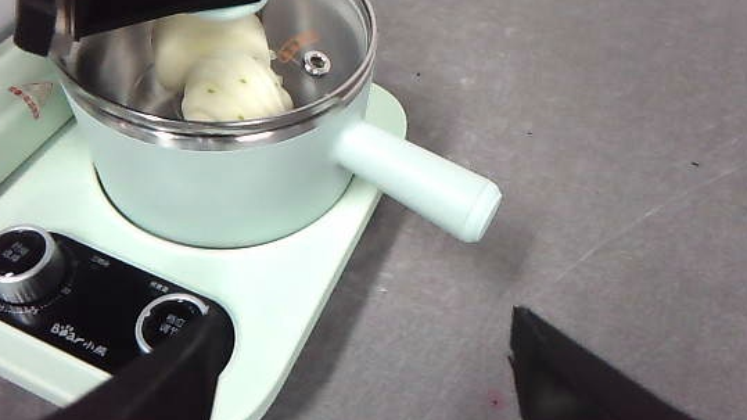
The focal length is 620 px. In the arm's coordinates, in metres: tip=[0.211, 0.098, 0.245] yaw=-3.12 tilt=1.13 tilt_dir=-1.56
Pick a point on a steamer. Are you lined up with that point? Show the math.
Steamer: pixel (229, 176)
Spot straight below the gripper: below the picture
Offset right in the picture ≈ -0.061 m
Offset up in the picture ≈ 0.136 m
Picture right, in the arm's axes = (cos(yaw), sin(yaw)) = (cos(-3.12), sin(-3.12)) = (-1.000, -0.022)
Picture up, in the arm's axes = (-sin(yaw), cos(yaw)) = (0.022, -1.000)
Move = offset right · picture right + offset up · picture up = -0.061 · (-1.000, -0.022) + 0.136 · (0.022, -1.000) = (0.064, -0.135) m
Goal = tip + move = (0.211, 0.098) + (0.064, -0.135) = (0.275, -0.037) m
Length of the move = √(0.064² + (-0.135)²) = 0.149 m
Lined up (within 0.02 m)? 0.149 ≥ 0.02, so no
